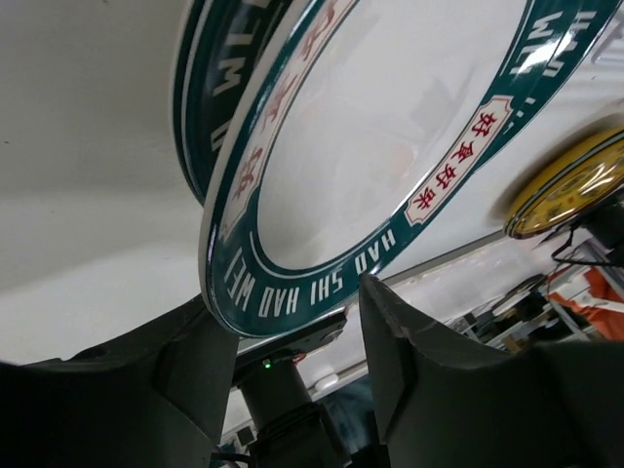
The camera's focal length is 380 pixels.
Q1. Please report the distance between the lens and the spot at pixel (593,169).
Options: 363 mm | 1056 mm | 619 mm | 1802 mm
A1. 363 mm

Q2. Compare the depth of the spot at pixel (142,268) and the spot at pixel (123,108). Which is farther?
Options: the spot at pixel (123,108) | the spot at pixel (142,268)
A2. the spot at pixel (142,268)

Q3. How far does the camera sit from the spot at pixel (351,54)?
Options: 89 mm | 127 mm
A3. 127 mm

Q4. Is the camera closer to the spot at pixel (412,424) than to the spot at pixel (107,115)?
Options: Yes | No
A4. Yes

Q5. Estimate the camera's range to the spot at pixel (309,403).
Options: 78 mm | 130 mm | 369 mm | 219 mm
A5. 369 mm

Q6. What's the as-the-crow-flies distance from the spot at pixel (593,169) to the spot at pixel (309,403)?
Options: 43 mm | 355 mm | 87 mm | 175 mm
A6. 355 mm

